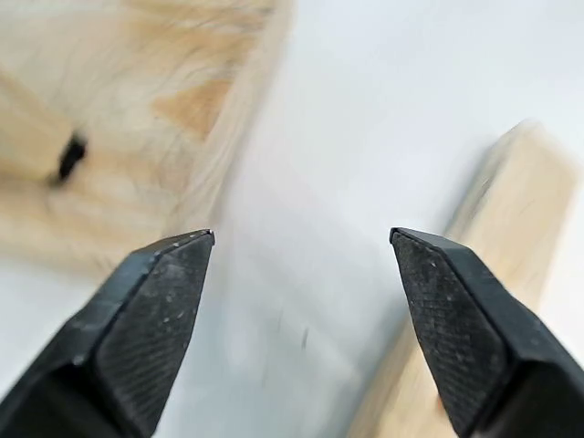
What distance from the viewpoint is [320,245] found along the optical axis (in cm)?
12.6

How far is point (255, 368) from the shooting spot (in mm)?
108

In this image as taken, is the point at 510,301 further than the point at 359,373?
No

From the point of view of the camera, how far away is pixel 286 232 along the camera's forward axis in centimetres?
12.6

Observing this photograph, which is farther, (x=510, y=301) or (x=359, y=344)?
(x=359, y=344)

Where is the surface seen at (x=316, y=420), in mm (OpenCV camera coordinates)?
(7, 72, 104)

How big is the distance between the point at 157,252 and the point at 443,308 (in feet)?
0.234

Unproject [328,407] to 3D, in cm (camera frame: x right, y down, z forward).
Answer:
(1.2, 6.8, 10.6)

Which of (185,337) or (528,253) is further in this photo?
(528,253)

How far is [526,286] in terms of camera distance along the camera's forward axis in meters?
0.114

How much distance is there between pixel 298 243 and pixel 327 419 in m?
0.069

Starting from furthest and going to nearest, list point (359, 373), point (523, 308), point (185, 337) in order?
point (359, 373)
point (185, 337)
point (523, 308)

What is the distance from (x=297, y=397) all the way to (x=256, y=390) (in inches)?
0.63

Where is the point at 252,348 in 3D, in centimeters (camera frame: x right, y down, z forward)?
(-1.8, 4.7, 11.0)

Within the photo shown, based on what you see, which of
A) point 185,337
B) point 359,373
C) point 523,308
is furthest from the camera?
point 359,373

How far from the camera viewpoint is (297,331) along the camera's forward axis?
0.373 ft

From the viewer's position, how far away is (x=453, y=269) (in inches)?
2.49

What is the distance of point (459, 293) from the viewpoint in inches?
2.39

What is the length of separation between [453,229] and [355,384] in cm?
8.1

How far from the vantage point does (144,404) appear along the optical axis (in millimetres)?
61

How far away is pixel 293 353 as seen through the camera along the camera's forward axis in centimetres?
11.1
